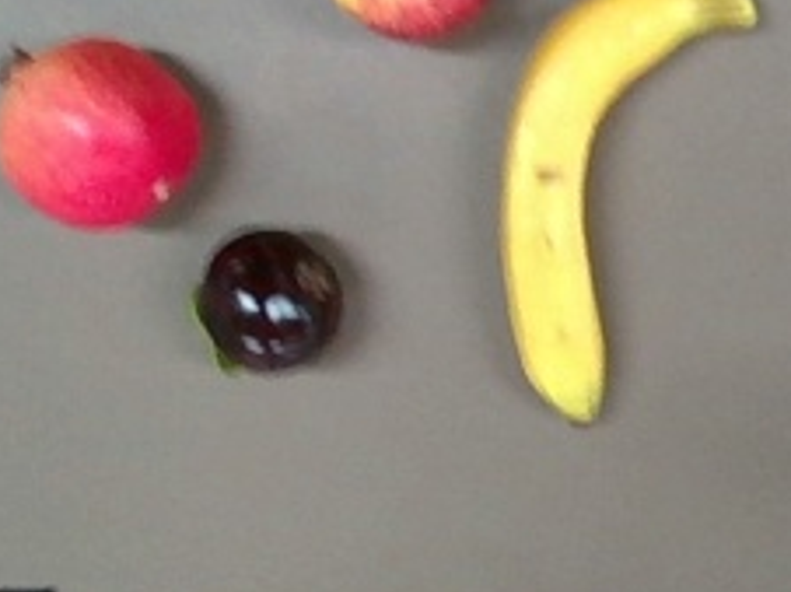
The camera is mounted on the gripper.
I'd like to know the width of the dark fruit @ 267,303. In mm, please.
The dark fruit @ 267,303 measures 58 millimeters across.
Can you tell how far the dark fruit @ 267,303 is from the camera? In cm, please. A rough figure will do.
From the lens, the dark fruit @ 267,303 is about 55 centimeters away.
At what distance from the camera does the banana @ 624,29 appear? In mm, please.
The camera sees the banana @ 624,29 at a depth of 549 millimeters.
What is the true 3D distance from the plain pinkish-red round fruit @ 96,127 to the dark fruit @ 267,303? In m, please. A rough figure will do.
The plain pinkish-red round fruit @ 96,127 and the dark fruit @ 267,303 sit about 0.10 meters from each other.
